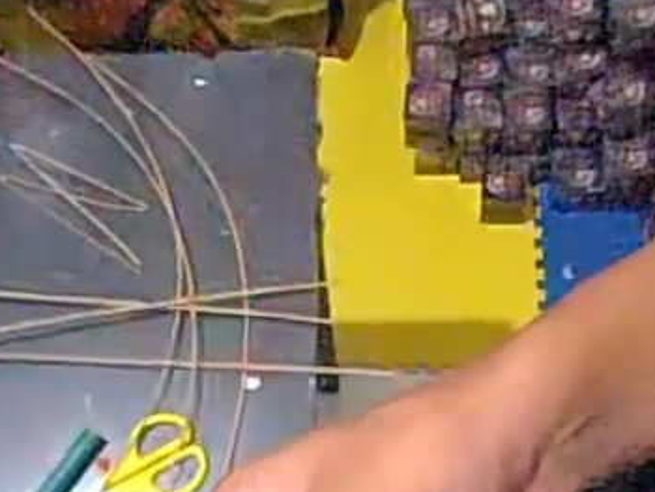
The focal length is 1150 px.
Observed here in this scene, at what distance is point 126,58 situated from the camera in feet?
5.54

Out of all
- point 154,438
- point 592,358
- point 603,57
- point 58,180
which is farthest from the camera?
point 603,57

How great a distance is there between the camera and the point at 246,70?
5.407 feet

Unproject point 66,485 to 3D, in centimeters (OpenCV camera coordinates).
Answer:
(-16.0, 14.7, 69.9)

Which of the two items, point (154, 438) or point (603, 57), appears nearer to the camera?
point (154, 438)

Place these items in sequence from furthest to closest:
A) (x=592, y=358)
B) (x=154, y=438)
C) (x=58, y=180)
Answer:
1. (x=58, y=180)
2. (x=154, y=438)
3. (x=592, y=358)

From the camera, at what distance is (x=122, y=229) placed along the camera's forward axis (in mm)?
778

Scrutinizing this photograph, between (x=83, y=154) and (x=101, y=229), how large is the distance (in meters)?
0.06

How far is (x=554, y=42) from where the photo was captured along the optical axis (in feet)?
4.73

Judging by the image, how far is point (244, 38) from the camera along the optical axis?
5.225 ft

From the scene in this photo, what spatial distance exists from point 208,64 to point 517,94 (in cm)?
44.2

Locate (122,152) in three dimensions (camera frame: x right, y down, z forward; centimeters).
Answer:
(-13.9, -6.3, 78.8)

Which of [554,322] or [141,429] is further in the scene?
[141,429]

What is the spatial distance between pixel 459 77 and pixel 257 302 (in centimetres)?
83.1

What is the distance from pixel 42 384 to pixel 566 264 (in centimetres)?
95.5

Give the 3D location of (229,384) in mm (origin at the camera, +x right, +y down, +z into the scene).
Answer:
(-63, 88, 728)

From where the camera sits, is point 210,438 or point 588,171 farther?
point 588,171

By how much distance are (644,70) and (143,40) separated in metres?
0.67

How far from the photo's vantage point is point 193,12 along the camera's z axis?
155.0 centimetres

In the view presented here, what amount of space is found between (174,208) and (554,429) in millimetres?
461

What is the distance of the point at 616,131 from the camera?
1.45 metres

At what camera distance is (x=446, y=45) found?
1.51m

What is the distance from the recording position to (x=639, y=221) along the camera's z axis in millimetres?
1503
